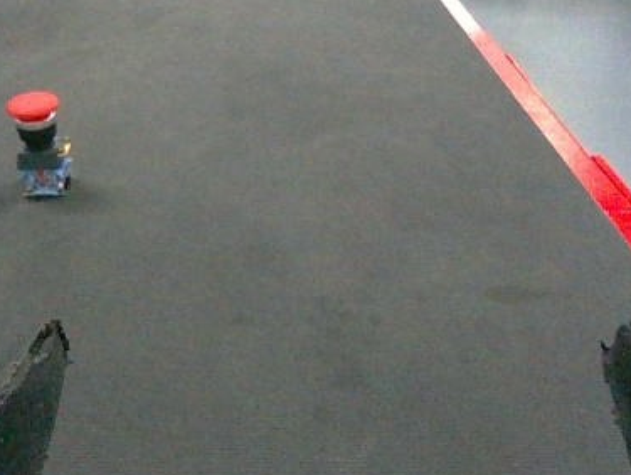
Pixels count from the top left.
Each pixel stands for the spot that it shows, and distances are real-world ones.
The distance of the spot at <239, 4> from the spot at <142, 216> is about 584 mm.
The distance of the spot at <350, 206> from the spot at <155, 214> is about 152 mm.
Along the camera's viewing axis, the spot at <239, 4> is 989 mm out.
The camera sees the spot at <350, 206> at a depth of 539 mm.
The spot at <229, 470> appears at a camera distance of 337 mm.
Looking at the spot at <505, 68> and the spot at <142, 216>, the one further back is the spot at <505, 68>.
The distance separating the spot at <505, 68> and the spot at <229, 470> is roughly 632 mm.
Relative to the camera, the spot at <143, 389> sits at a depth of 372 mm.
